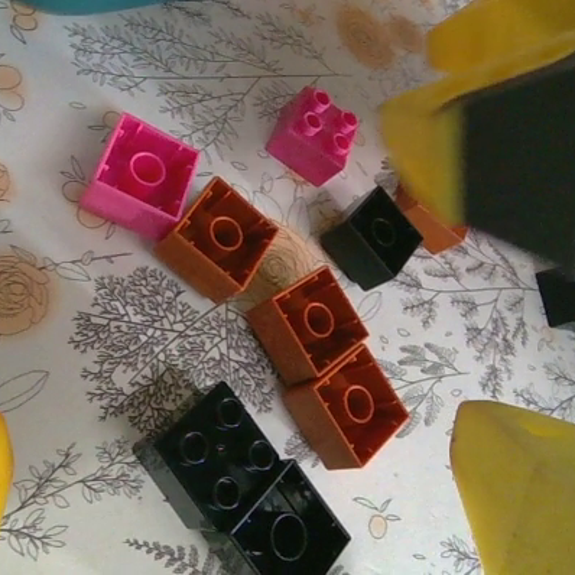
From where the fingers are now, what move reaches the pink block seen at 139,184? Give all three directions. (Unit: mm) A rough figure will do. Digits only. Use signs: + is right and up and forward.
[-30, 2, 110]
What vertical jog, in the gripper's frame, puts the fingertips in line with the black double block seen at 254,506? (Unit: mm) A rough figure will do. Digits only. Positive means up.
-72
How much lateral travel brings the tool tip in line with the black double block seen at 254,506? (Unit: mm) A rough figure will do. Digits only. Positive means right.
8
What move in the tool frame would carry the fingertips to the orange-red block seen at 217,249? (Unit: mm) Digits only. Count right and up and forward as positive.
[-3, -21, 105]
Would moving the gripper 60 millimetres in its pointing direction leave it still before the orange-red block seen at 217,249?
yes
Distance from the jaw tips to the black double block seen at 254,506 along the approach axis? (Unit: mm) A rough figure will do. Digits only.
42
